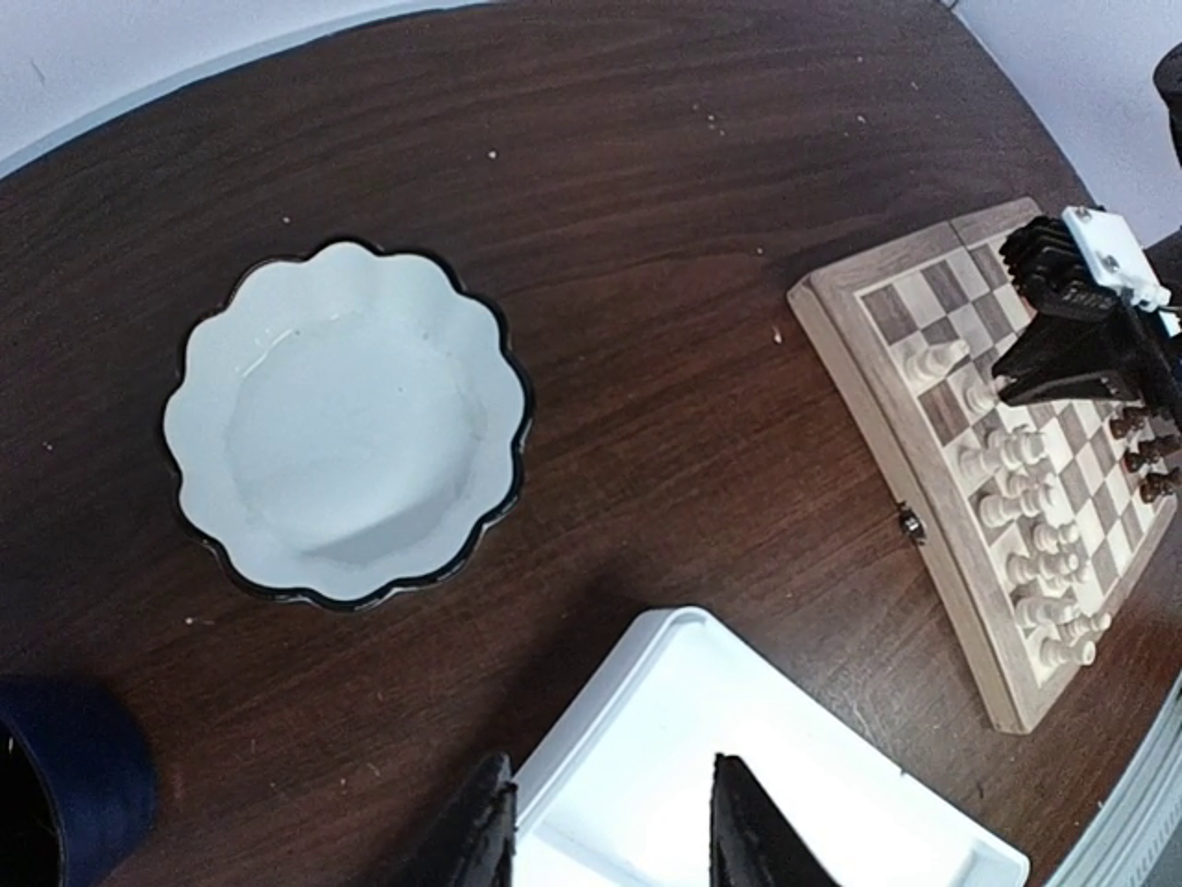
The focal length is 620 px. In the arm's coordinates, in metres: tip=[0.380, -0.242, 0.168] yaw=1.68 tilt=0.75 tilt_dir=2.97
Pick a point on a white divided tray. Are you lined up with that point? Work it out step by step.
White divided tray: at (614, 804)
Where the gripper would land if lowered straight down: (515, 697)
Gap right in the picture ≈ 0.041 m
Gap up in the picture ≈ -0.047 m
Picture right, in the arm's axes = (cos(yaw), sin(yaw)) = (cos(1.68), sin(1.68)) = (-0.109, 0.994)
Picture up, in the arm's axes = (-sin(yaw), cos(yaw)) = (-0.994, -0.109)
Move = gap right × picture right + gap up × picture up = 0.041 × (-0.109, 0.994) + (-0.047) × (-0.994, -0.109) = (0.042, 0.046) m
Goal = tip + move = (0.380, -0.242) + (0.042, 0.046) = (0.422, -0.196) m
Length of the move = √(0.042² + 0.046²) = 0.062 m
Lined up (within 0.02 m)? 0.062 ≥ 0.02, so no
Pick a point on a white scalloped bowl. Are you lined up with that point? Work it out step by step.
White scalloped bowl: at (346, 416)
Where the gripper would land if lowered straight down: (515, 697)
Gap right in the picture ≈ -0.077 m
Gap up in the picture ≈ 0.109 m
Picture right, in the arm's axes = (cos(yaw), sin(yaw)) = (cos(1.68), sin(1.68)) = (-0.109, 0.994)
Picture up, in the arm's axes = (-sin(yaw), cos(yaw)) = (-0.994, -0.109)
Move = gap right × picture right + gap up × picture up = -0.077 × (-0.109, 0.994) + 0.109 × (-0.994, -0.109) = (-0.100, -0.088) m
Goal = tip + move = (0.380, -0.242) + (-0.100, -0.088) = (0.280, -0.330) m
Length of the move = √((-0.100)² + (-0.088)²) = 0.133 m
Lined up (within 0.02 m)? 0.133 ≥ 0.02, so no
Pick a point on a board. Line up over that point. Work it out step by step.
Board: at (933, 287)
Where the gripper would land if lowered straight down: (515, 697)
Gap right in the picture ≈ 0.227 m
Gap up in the picture ≈ 0.218 m
Picture right, in the arm's axes = (cos(yaw), sin(yaw)) = (cos(1.68), sin(1.68)) = (-0.109, 0.994)
Picture up, in the arm's axes = (-sin(yaw), cos(yaw)) = (-0.994, -0.109)
Move = gap right × picture right + gap up × picture up = 0.227 × (-0.109, 0.994) + 0.218 × (-0.994, -0.109) = (-0.241, 0.202) m
Goal = tip + move = (0.380, -0.242) + (-0.241, 0.202) = (0.139, -0.040) m
Length of the move = √((-0.241)² + 0.202²) = 0.314 m
Lined up already (within 0.02 m)? 0.314 ≥ 0.02, so no
